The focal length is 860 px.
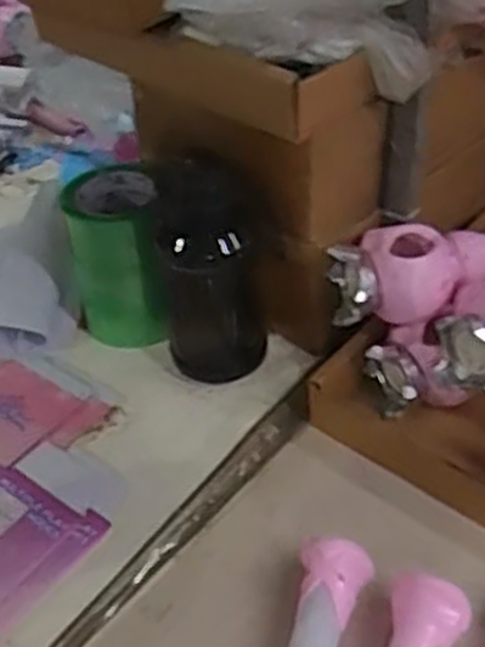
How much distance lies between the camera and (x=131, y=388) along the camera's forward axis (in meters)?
0.857

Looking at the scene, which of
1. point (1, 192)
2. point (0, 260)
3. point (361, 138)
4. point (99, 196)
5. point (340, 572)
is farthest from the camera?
point (1, 192)

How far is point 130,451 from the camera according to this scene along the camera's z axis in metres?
0.793

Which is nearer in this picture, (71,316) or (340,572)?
(340,572)

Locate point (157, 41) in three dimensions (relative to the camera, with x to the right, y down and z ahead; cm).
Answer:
(-7.4, -24.5, 72.9)

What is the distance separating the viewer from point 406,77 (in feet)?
2.272

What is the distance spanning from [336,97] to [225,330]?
0.825 ft

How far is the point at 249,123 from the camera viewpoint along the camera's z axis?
2.312 feet

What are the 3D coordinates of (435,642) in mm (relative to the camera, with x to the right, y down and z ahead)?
(134, 221, 618)

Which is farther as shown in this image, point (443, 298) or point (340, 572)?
point (443, 298)

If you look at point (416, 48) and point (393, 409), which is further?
point (393, 409)

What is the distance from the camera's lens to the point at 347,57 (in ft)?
2.234

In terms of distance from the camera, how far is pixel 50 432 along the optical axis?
795 millimetres

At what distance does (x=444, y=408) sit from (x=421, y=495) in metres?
0.087

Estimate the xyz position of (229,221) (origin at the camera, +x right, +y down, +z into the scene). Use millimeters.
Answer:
(-12, -90, 751)

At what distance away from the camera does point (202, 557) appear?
71.1 cm

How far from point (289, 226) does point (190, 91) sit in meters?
0.149

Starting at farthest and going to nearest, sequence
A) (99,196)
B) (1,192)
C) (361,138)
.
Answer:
(1,192) > (99,196) > (361,138)

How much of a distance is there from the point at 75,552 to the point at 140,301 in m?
0.277

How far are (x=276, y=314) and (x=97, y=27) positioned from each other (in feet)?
1.060

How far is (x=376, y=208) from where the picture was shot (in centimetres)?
81.7

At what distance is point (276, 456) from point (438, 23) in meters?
0.398

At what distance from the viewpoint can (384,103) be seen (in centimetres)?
73.3
